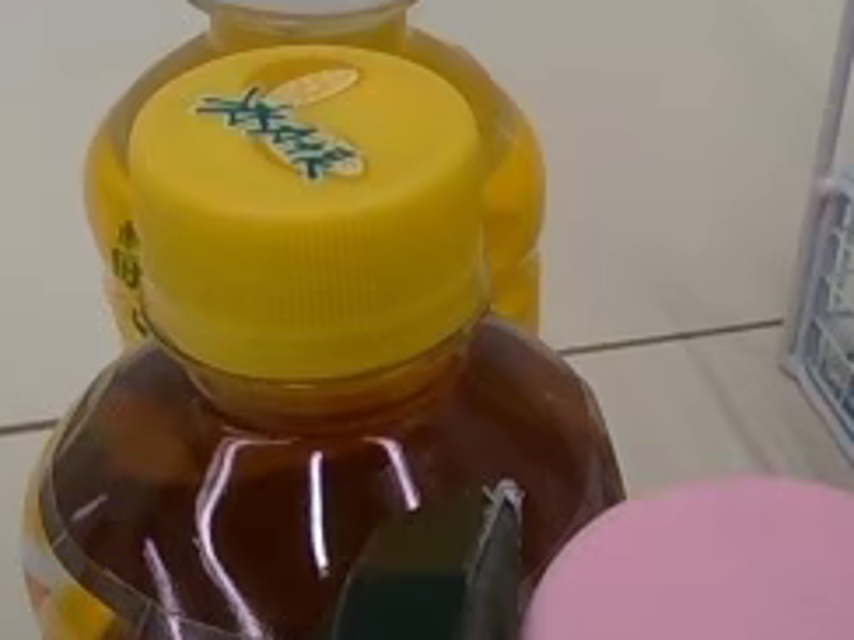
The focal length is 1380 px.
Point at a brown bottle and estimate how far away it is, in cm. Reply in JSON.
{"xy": [327, 379], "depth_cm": 11.0}
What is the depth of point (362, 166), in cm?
10.6
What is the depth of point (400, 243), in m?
0.105
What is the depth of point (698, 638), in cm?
7.9
